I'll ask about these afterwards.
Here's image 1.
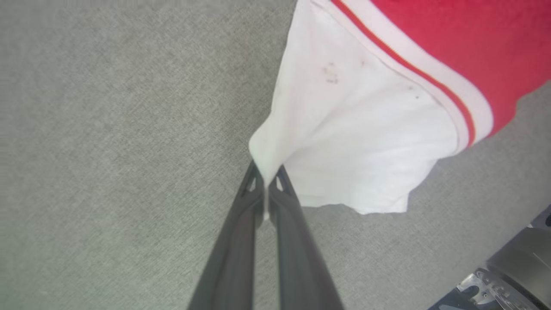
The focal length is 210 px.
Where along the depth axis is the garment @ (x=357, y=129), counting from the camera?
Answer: It's about 12.8 cm away.
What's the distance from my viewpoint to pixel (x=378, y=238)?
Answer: Estimated at 14.4 cm.
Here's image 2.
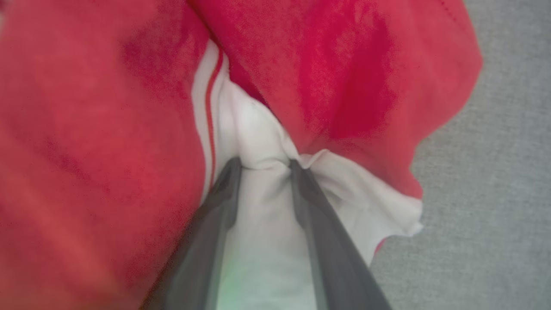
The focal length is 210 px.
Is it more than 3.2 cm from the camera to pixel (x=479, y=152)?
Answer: Yes
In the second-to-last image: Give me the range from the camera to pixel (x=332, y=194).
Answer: The depth is 13.8 cm.
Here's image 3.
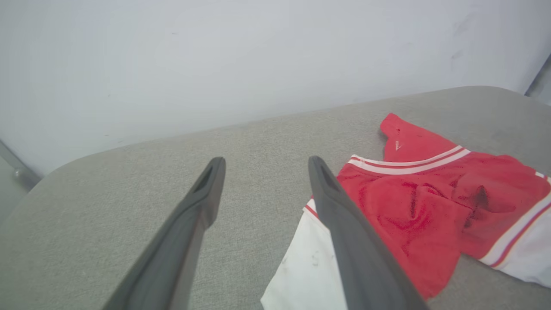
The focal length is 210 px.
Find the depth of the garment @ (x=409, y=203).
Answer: That's 22.9 cm.
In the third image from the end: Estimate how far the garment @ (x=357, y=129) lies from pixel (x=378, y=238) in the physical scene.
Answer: About 7.9 cm.
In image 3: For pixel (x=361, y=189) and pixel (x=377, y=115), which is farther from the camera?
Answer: That's pixel (x=377, y=115).
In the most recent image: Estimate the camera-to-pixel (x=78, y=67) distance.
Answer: Somewhere near 47.1 cm.
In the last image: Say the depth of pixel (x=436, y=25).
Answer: Its depth is about 59.8 cm.
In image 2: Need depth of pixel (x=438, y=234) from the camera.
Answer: Around 8.5 cm.
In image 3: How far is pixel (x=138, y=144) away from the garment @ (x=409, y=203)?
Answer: My estimate is 47.8 cm.
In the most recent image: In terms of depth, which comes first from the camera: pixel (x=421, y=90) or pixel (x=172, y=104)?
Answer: I'd say pixel (x=172, y=104).
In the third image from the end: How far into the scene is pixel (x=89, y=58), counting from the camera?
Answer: The camera is 13.5 cm from pixel (x=89, y=58).
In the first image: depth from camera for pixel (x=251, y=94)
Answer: Close to 13.1 cm.
